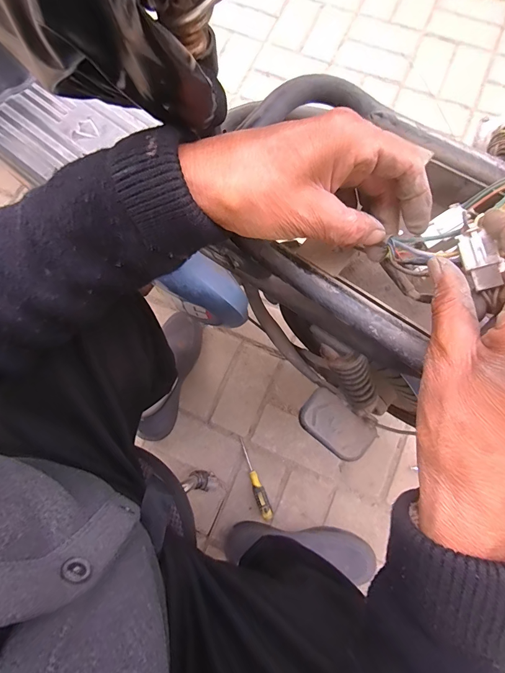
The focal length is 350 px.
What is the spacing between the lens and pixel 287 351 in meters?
0.548

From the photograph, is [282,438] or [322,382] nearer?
[322,382]

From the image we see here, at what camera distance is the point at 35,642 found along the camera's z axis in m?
0.174

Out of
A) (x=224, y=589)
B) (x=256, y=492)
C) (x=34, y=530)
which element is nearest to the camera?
(x=34, y=530)

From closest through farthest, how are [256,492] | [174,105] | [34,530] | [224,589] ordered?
[174,105] < [34,530] < [224,589] < [256,492]

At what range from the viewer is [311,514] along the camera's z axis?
720mm

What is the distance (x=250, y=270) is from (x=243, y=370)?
47.3cm

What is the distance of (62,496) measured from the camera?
24.2 centimetres

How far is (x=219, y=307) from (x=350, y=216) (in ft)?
1.044

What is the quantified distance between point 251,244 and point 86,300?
12.1 cm

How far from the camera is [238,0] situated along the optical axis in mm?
1053

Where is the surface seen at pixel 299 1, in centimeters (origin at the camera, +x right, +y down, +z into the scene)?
(14.2, -99.4, 100.4)

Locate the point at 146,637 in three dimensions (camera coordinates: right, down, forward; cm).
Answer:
(-6.2, 17.6, 20.9)

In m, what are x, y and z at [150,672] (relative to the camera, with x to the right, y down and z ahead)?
(-0.055, 0.183, 0.195)

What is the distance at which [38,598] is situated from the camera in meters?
0.172

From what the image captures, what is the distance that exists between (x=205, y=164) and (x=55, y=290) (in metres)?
0.122

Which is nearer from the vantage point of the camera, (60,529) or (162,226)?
(162,226)

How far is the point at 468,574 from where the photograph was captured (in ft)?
0.496

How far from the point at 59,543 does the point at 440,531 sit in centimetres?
21.7

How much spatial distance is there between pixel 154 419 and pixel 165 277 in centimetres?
32.1

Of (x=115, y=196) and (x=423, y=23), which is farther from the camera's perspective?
(x=423, y=23)

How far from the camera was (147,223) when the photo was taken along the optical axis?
0.600ft

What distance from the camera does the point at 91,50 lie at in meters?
0.145
